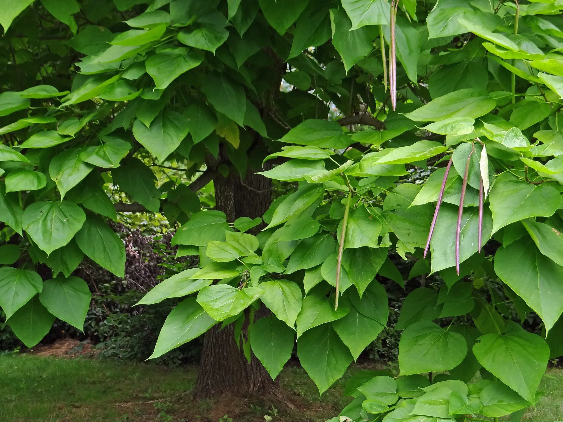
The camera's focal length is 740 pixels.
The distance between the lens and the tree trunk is sixteen feet.
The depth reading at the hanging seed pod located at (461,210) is six feet.
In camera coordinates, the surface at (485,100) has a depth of seven feet.
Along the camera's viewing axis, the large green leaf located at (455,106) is seven feet out.
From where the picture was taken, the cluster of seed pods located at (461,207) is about six feet away.
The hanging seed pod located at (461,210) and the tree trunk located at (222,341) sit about ten feet from each other.
